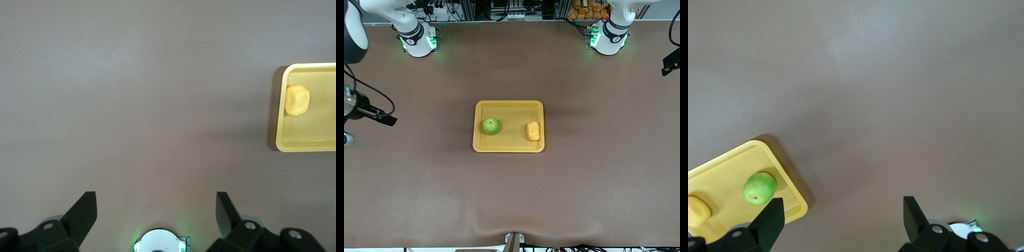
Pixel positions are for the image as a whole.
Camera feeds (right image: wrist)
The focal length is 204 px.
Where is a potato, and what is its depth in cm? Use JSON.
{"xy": [697, 211], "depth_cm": 56.0}
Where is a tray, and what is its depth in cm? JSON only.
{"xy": [794, 195], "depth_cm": 59.9}
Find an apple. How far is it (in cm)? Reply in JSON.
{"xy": [759, 189], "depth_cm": 51.0}
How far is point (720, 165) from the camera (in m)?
0.554
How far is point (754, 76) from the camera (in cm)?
49.5
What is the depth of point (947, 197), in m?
0.645
